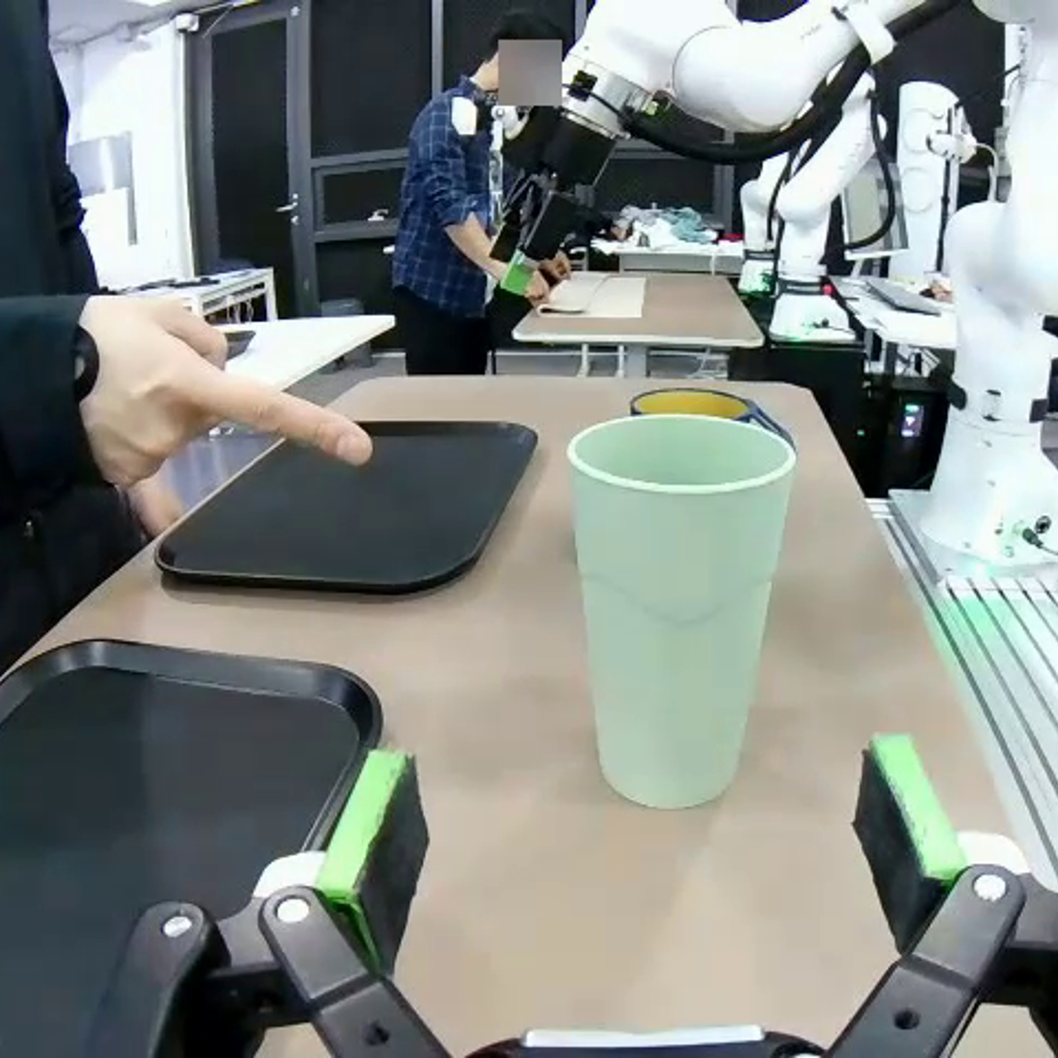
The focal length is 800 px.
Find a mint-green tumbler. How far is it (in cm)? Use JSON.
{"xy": [677, 494], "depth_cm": 27.3}
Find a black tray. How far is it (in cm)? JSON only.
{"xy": [404, 523], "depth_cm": 61.1}
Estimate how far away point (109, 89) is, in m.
4.099
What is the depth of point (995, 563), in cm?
83.0
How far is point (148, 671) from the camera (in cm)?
41.8
